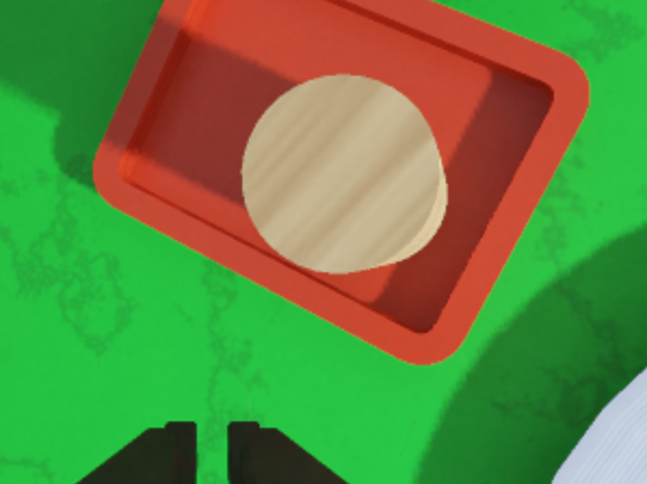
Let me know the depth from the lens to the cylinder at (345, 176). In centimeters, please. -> 14.6 cm, roughly.
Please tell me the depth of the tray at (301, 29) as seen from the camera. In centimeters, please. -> Approximately 21.5 cm.
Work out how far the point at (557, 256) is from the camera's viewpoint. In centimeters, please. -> It's about 20.7 cm away.
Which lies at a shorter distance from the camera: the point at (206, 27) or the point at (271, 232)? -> That's the point at (271, 232).
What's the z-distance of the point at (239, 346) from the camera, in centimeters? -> 22.1 cm, roughly.
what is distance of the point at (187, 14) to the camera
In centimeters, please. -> Approximately 21.1 cm.
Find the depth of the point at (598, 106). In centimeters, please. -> 20.5 cm from the camera.
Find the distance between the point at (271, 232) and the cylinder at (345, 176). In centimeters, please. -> Around 1.8 cm, point to point.
